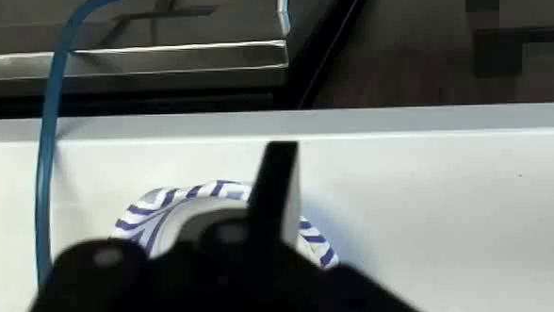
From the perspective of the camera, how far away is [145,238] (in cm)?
44.7

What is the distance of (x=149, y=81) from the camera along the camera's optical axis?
454mm

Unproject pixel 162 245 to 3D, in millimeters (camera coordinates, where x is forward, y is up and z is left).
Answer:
(465, -57, 73)

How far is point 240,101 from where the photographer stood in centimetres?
44.7

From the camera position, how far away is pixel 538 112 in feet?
1.250

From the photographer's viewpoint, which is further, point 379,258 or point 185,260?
point 379,258

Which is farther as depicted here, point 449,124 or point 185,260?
point 449,124

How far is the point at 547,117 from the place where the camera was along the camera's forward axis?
1.236 ft

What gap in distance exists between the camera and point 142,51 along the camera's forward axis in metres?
0.449

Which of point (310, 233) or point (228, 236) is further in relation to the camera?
point (310, 233)

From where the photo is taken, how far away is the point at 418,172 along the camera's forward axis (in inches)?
15.91

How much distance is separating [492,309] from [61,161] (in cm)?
28.8

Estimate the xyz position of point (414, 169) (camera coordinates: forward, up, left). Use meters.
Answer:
(0.404, -0.008, -0.081)

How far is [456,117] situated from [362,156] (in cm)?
6.0

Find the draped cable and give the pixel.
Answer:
[45, 166]

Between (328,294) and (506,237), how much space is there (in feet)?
1.128

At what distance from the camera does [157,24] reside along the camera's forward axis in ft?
1.604

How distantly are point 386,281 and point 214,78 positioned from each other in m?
0.170
